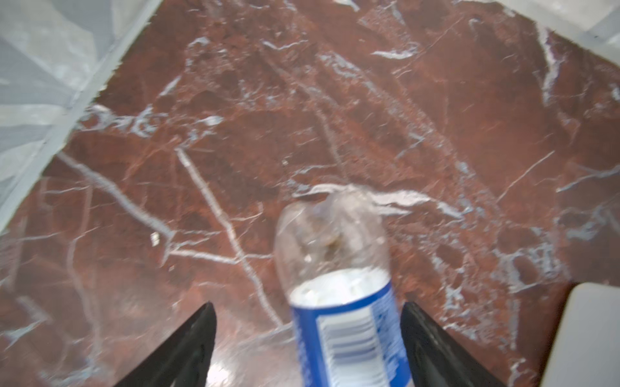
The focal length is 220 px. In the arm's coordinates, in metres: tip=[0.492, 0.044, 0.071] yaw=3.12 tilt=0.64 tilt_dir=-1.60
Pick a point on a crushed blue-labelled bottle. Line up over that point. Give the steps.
Crushed blue-labelled bottle: at (349, 315)
Going straight down, the gripper lands at: (306, 311)
Offset right in the image ≈ 0.020 m
Offset up in the image ≈ 0.000 m
Image right, in the arm's axes = (cos(yaw), sin(yaw)) = (cos(3.12), sin(3.12)) = (-1.000, 0.022)
Image up, in the arm's axes = (-sin(yaw), cos(yaw)) = (-0.022, -1.000)
Move = offset right * image right + offset up * image up = 0.020 * (-1.000, 0.022) + 0.000 * (-0.022, -1.000) = (-0.020, 0.000) m
Target = tip + move = (0.492, 0.044) + (-0.020, 0.000) = (0.472, 0.044) m
Length of the move = sqrt((-0.020)^2 + 0.000^2) = 0.02000 m
Lined up before the move (within 0.02 m)? 0.02000 >= 0.02, so no
